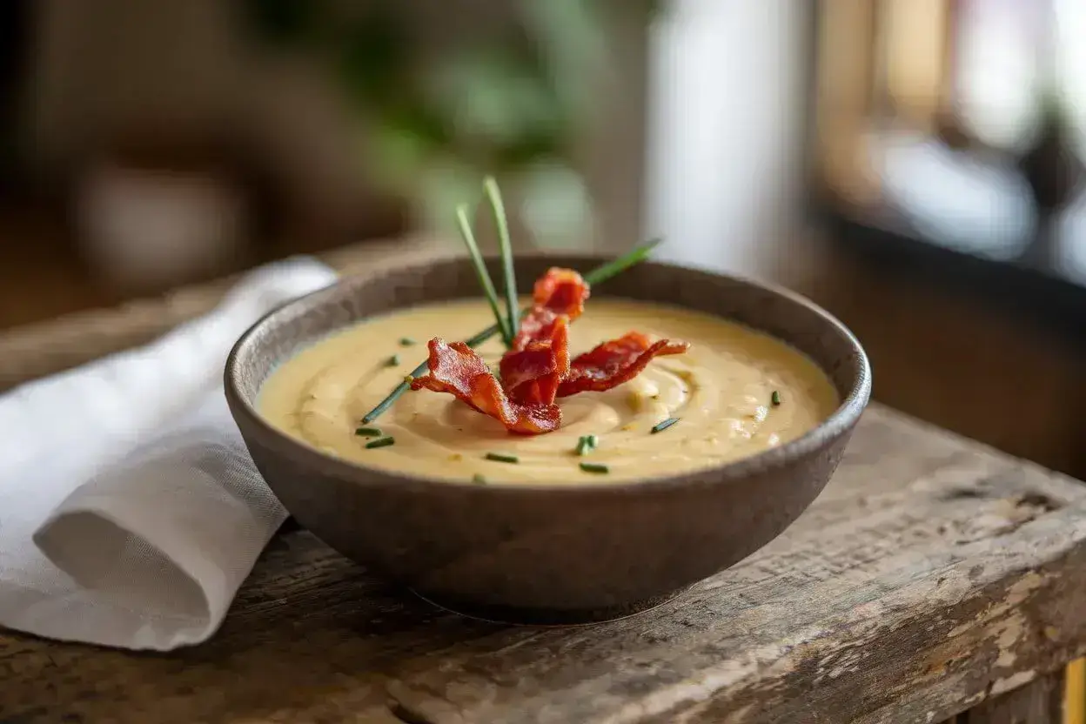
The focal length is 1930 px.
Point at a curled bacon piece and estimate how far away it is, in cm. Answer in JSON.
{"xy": [541, 363], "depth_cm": 49.4}
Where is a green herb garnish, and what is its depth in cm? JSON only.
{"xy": [494, 330], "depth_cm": 54.4}
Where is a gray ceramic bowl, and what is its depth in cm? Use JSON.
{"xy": [547, 521], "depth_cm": 42.9}
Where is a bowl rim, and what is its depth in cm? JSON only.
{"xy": [592, 482], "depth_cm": 44.2}
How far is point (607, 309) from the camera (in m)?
0.590
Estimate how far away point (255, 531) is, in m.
0.500
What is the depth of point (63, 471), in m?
0.549
